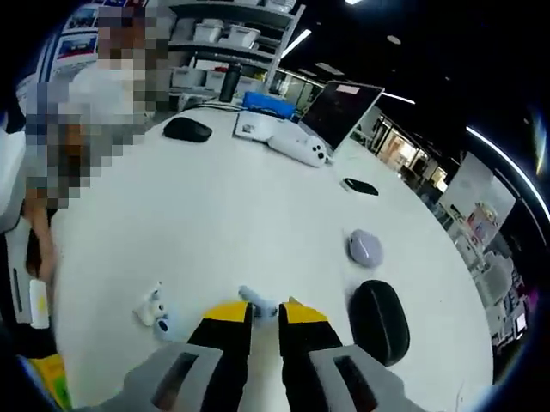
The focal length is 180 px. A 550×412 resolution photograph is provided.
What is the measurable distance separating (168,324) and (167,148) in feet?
0.883

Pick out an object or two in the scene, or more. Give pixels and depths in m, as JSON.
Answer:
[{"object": "pale blue earbud", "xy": [258, 301], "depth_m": 0.124}, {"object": "black oval case", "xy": [379, 320], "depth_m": 0.114}, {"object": "small lilac case", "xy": [366, 246], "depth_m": 0.191}, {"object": "laptop", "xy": [331, 116], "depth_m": 0.459}]

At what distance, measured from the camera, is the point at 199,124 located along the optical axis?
0.300 m

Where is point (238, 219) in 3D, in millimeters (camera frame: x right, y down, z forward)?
(-31, 2, 188)

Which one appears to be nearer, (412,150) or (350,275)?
(350,275)

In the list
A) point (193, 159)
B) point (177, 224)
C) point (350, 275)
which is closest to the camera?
point (177, 224)

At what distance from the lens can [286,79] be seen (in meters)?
4.730

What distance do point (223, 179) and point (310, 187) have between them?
0.147 meters

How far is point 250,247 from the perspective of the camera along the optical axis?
165 millimetres

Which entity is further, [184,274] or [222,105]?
[222,105]

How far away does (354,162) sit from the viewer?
1.927 feet

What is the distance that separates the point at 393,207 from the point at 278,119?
1.650ft

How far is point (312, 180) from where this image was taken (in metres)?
0.321

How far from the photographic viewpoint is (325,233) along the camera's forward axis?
0.217m

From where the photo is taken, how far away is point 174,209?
0.549 feet

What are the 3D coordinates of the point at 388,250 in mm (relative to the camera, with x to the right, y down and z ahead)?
(190, 53, 240)

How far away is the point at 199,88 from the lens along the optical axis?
1.474 m

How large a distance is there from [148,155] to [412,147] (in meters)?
6.196
